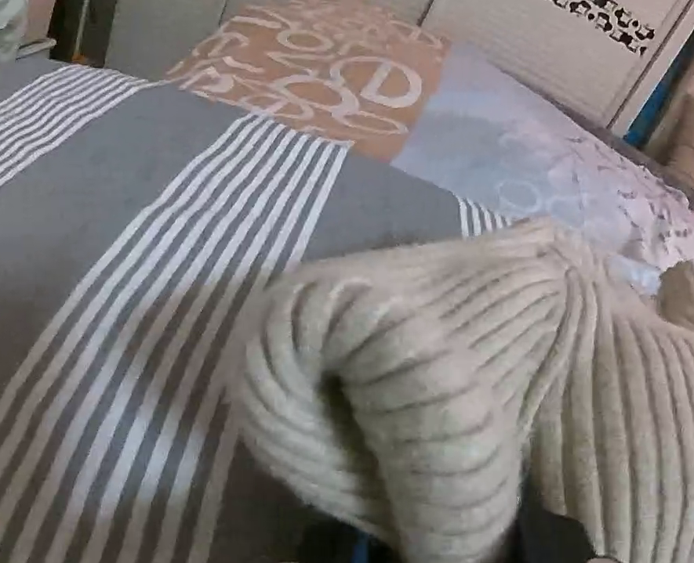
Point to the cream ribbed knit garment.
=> x=662, y=392
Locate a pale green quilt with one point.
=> No pale green quilt in view, so I can't say.
